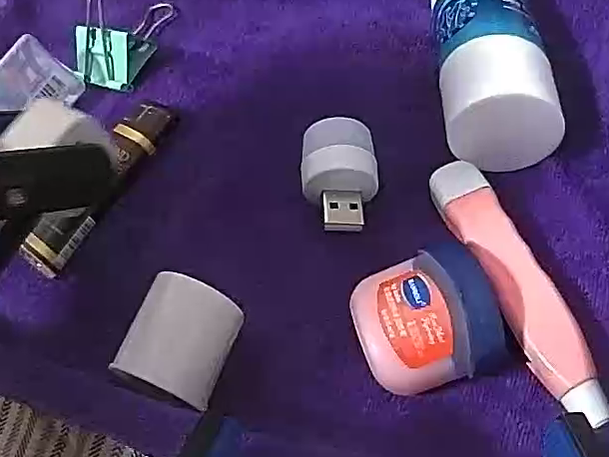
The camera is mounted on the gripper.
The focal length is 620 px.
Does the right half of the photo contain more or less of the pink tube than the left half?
more
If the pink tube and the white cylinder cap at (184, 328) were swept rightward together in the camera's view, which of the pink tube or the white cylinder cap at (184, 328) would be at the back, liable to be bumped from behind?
the white cylinder cap
